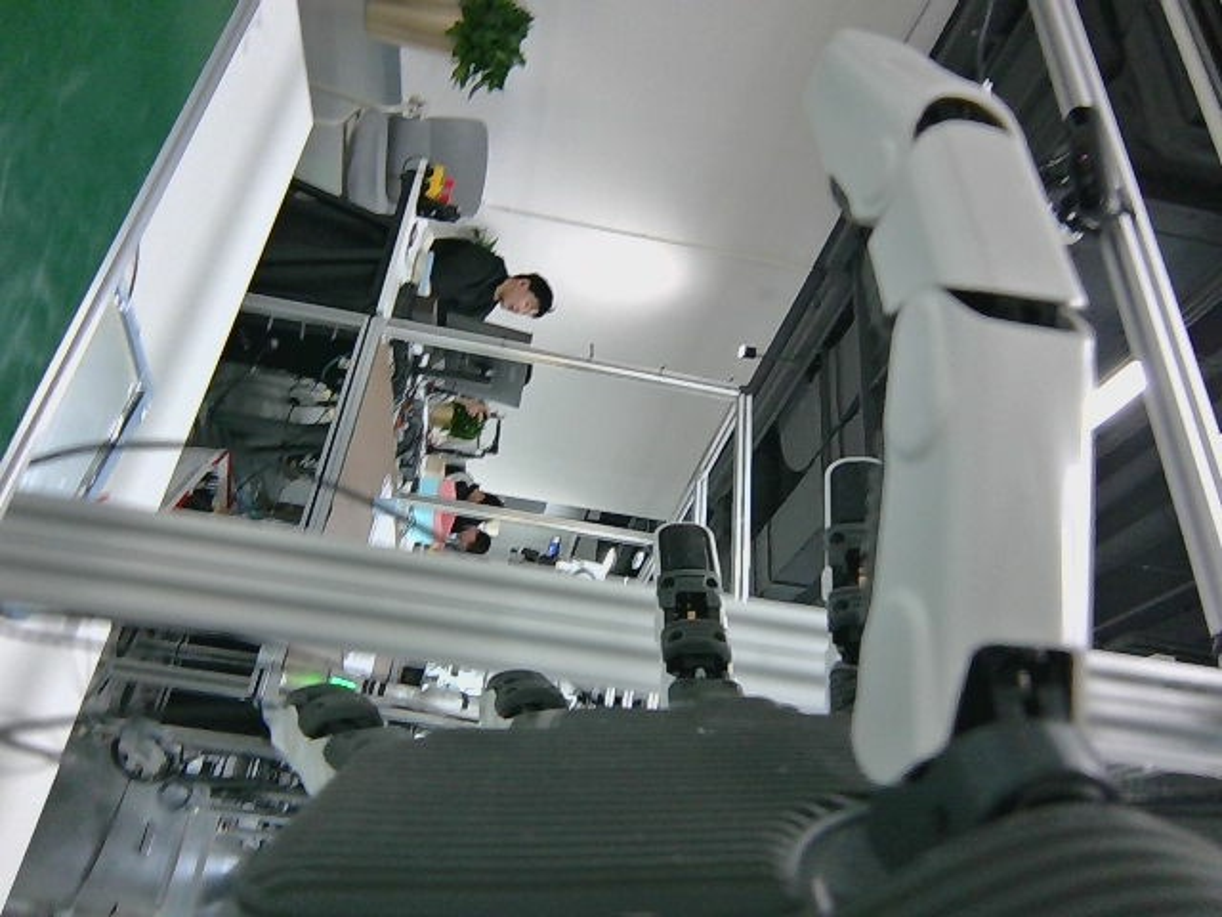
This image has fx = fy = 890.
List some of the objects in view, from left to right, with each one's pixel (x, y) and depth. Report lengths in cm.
1. aluminum profile frame: [102, 560]; 48.1 cm
2. aluminum profile frame: [1184, 425]; 69.3 cm

